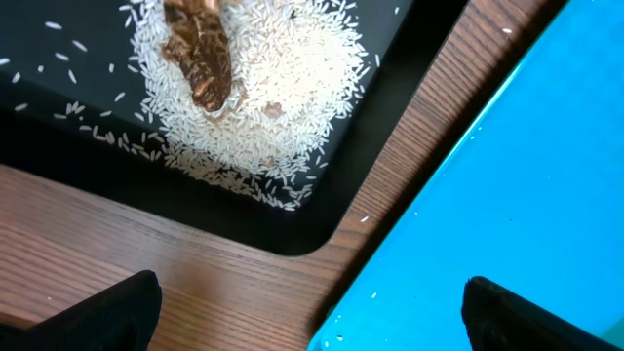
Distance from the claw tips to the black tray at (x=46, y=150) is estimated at 162 millimeters.
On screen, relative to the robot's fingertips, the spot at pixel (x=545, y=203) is higher.
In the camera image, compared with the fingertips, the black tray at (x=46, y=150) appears higher.
